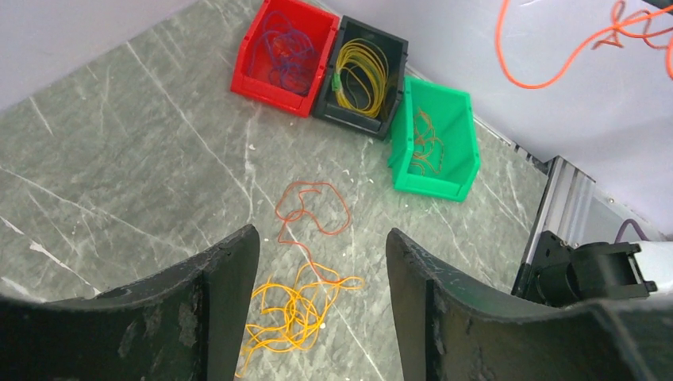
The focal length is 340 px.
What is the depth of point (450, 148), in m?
0.58
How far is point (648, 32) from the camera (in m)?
0.49
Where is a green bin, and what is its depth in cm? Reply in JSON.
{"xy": [433, 162], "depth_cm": 58.8}
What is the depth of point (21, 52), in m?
0.40
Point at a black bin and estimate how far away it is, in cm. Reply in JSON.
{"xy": [354, 29], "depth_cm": 57.1}
